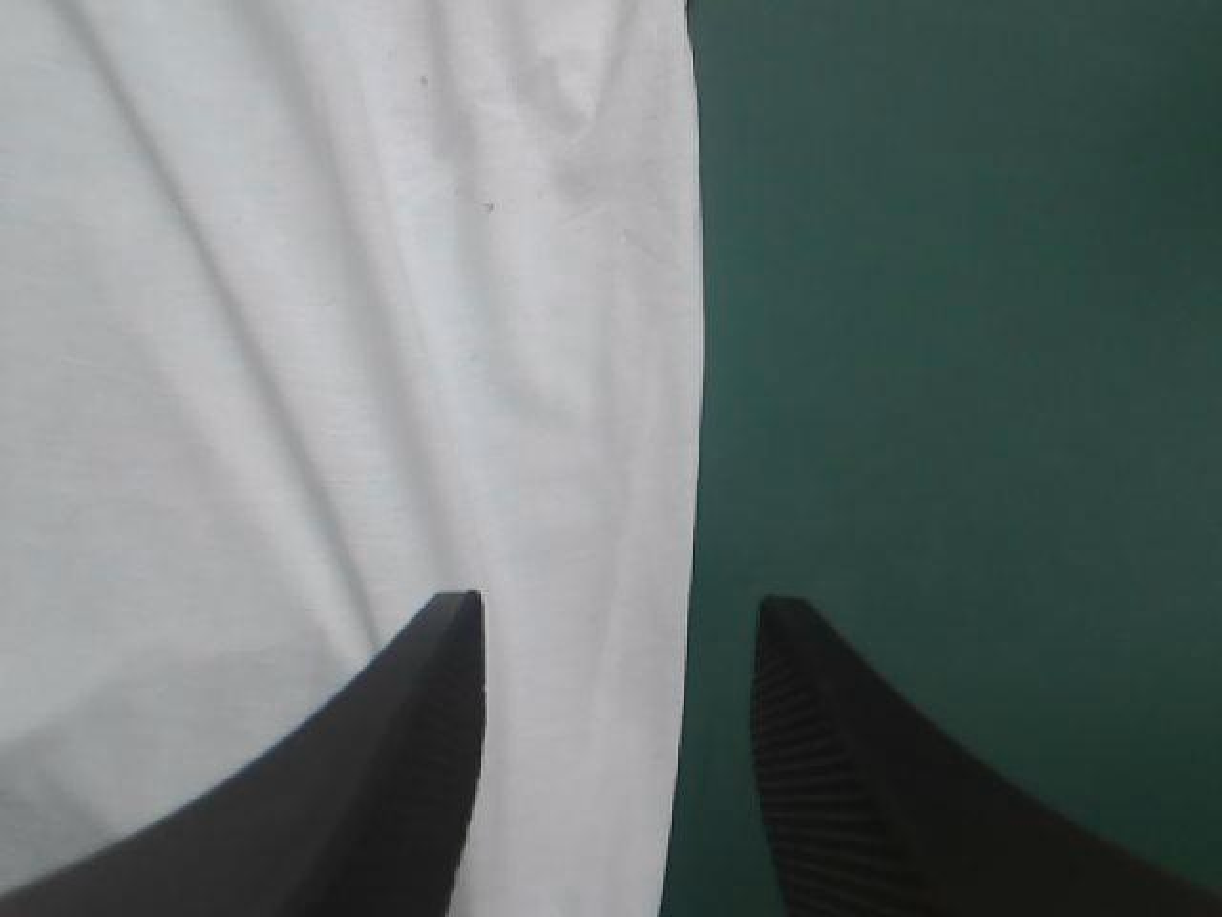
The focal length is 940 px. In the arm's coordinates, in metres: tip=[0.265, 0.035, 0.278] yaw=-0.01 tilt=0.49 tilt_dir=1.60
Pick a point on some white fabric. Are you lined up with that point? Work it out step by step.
White fabric: at (350, 266)
Going straight down, the gripper lands at: (622, 582)
Offset right in the picture: about -0.091 m
Offset up in the picture: about 0.101 m
Picture right, in the arm's axes = (cos(yaw), sin(yaw)) = (cos(-0.01), sin(-0.01)) = (1.000, -0.010)
Picture up, in the arm's axes = (-sin(yaw), cos(yaw)) = (0.010, 1.000)
Move = offset right * picture right + offset up * picture up = -0.091 * (1.000, -0.010) + 0.101 * (0.010, 1.000) = (-0.090, 0.102) m
Goal = tip + move = (0.265, 0.035) + (-0.090, 0.102) = (0.175, 0.137) m
Distance to move = sqrt((-0.090)^2 + 0.102^2) = 0.136 m
Lined up (within 0.02 m)? 0.136 >= 0.02, so no
